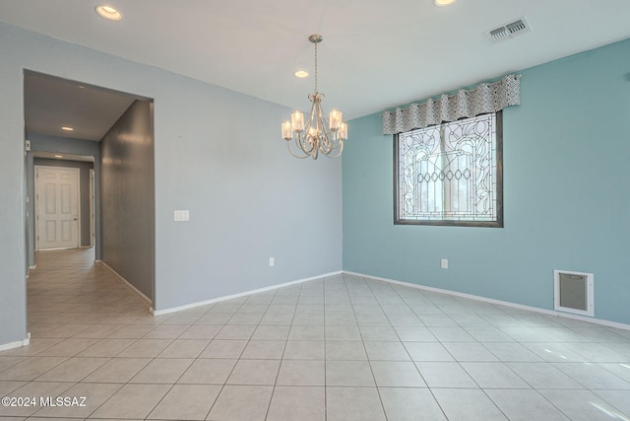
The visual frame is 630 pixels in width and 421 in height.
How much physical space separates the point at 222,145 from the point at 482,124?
3310 millimetres

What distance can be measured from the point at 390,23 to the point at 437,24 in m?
0.40

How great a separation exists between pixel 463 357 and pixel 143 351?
2.56 metres

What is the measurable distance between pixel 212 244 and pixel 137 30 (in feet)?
7.48

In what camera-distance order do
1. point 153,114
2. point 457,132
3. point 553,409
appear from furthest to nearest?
point 457,132
point 153,114
point 553,409

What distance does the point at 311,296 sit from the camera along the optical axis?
3.88 m

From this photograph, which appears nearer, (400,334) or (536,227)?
(400,334)

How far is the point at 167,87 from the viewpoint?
10.7 feet

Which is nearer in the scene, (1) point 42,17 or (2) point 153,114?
(1) point 42,17

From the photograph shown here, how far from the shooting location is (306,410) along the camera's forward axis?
65.1 inches

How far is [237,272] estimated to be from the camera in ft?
12.7

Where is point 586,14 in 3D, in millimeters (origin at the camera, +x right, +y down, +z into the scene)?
(2210, -1597, 2354)

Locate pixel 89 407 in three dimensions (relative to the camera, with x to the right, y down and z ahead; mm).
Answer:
(-1310, 1142, 1675)

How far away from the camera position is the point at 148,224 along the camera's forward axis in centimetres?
359

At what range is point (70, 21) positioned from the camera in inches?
92.6

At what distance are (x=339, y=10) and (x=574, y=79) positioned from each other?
2.61 m

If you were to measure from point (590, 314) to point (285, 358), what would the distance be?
307 centimetres

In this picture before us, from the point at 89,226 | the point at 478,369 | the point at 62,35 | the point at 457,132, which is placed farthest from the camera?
the point at 89,226

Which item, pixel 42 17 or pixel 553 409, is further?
pixel 42 17

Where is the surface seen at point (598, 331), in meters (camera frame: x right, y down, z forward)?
(2.65, 1.13, 2.70)

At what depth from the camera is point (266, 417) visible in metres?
1.60

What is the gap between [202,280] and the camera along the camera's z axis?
3.53 m

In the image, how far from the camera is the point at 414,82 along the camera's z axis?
360 centimetres
